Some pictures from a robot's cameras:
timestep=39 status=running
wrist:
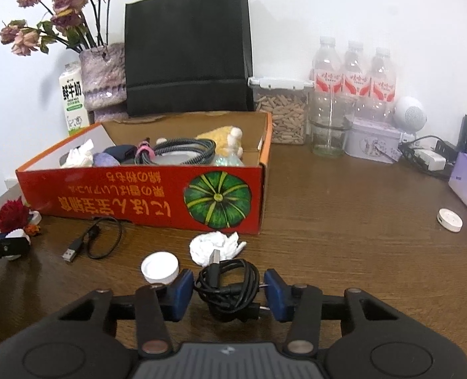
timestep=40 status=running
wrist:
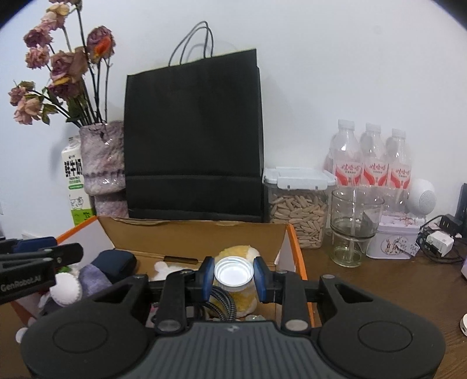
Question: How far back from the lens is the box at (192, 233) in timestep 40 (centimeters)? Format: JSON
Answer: {"value_cm": 31}

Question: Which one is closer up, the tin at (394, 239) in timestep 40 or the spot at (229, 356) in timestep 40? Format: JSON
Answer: {"value": "spot at (229, 356) in timestep 40"}

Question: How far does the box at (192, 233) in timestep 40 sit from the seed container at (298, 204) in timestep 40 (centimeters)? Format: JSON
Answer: {"value_cm": 17}

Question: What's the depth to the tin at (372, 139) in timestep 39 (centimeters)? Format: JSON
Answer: {"value_cm": 39}

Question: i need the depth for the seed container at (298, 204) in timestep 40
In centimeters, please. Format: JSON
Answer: {"value_cm": 33}

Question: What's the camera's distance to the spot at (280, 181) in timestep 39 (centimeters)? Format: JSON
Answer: {"value_cm": 33}

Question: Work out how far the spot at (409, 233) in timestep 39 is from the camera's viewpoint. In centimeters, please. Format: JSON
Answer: {"value_cm": 22}

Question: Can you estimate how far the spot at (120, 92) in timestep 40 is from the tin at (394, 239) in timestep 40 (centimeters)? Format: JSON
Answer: {"value_cm": 65}

